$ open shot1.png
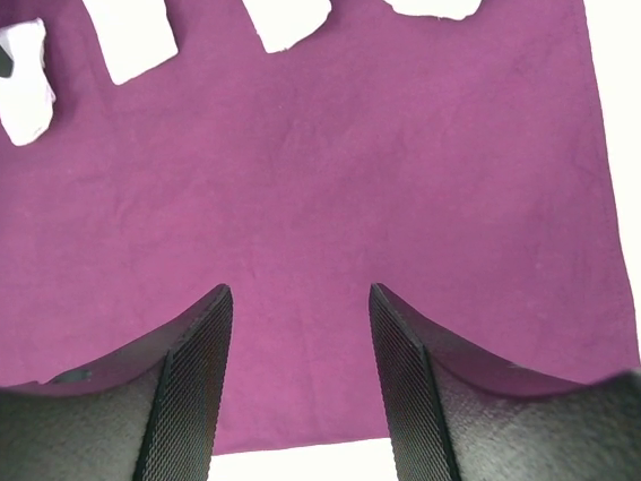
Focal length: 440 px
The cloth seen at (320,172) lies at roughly 27 cm from the camera.
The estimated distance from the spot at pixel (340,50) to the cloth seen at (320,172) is 7 cm.
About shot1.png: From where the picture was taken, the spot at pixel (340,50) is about 26 cm away.
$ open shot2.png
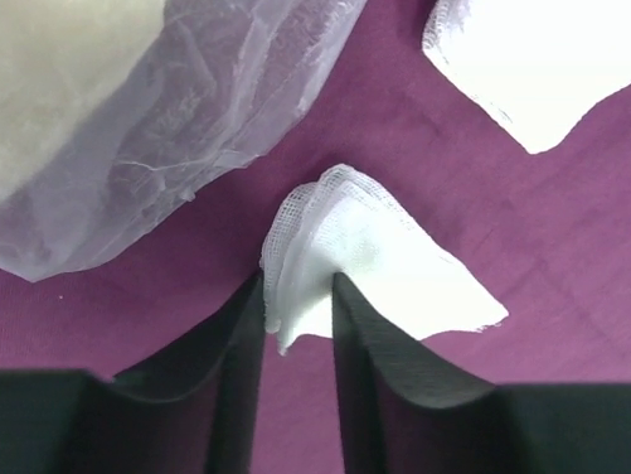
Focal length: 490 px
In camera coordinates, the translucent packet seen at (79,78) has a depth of 8 cm.
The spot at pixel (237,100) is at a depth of 9 cm.
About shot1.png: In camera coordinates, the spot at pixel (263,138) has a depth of 27 cm.
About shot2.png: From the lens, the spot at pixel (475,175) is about 15 cm away.
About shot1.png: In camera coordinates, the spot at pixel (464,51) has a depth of 26 cm.
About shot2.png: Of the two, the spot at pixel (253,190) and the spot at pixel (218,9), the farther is the spot at pixel (253,190).
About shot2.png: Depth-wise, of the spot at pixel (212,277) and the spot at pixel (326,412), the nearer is the spot at pixel (212,277).
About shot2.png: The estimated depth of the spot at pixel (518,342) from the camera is 23 cm.
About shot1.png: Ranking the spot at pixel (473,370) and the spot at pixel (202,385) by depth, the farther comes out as the spot at pixel (202,385).
